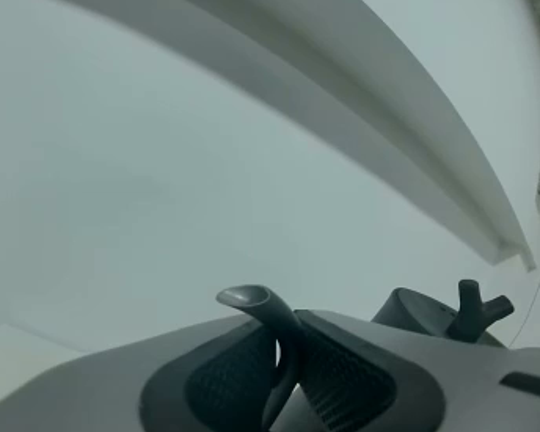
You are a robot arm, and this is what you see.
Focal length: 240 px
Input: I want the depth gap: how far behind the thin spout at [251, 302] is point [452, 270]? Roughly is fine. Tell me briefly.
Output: 67 cm farther.
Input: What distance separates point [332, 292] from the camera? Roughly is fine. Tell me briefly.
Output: Maybe 53 cm.
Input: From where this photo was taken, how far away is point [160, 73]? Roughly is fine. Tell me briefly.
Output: 32 cm from the camera.
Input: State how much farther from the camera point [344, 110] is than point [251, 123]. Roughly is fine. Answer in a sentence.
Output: My estimate is 6 cm.
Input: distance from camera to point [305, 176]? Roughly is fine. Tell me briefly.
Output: Depth: 44 cm.
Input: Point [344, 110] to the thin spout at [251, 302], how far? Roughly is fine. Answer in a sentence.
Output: That's roughly 47 cm.
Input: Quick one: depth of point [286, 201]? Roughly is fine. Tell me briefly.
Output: Looks like 44 cm.
